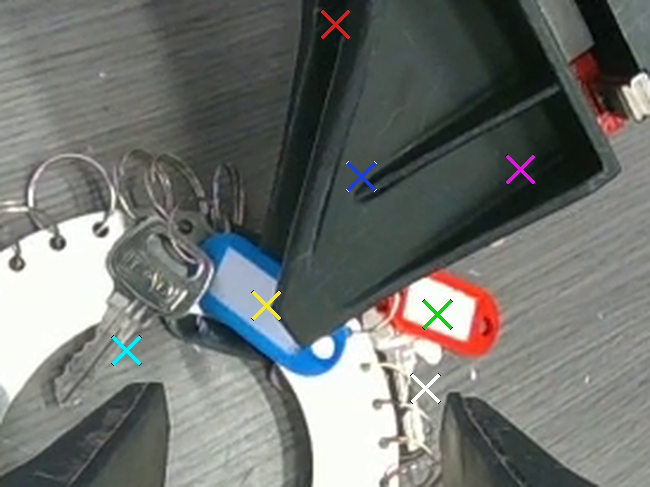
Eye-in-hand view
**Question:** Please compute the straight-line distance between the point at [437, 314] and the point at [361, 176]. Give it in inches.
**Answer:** 3.7

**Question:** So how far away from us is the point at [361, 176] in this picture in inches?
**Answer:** 8.1

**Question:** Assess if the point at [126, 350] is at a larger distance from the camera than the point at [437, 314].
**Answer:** no

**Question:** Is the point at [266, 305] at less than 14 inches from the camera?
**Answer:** yes

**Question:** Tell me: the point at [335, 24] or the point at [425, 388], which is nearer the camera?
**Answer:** point at [335, 24]

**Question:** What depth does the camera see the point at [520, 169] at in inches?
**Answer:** 8.4

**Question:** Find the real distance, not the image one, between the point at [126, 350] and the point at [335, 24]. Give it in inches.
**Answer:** 3.9

